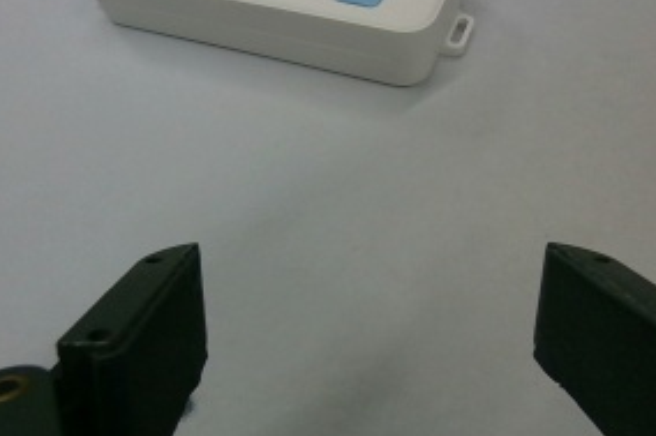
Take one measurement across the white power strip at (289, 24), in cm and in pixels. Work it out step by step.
Real span ≈ 16.3 cm
Opposite edges: (121, 24), (472, 24)
Span in pixels = 472 - 121 = 351 px
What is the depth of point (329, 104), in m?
0.206
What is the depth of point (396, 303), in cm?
15.9
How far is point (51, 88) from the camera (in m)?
0.225
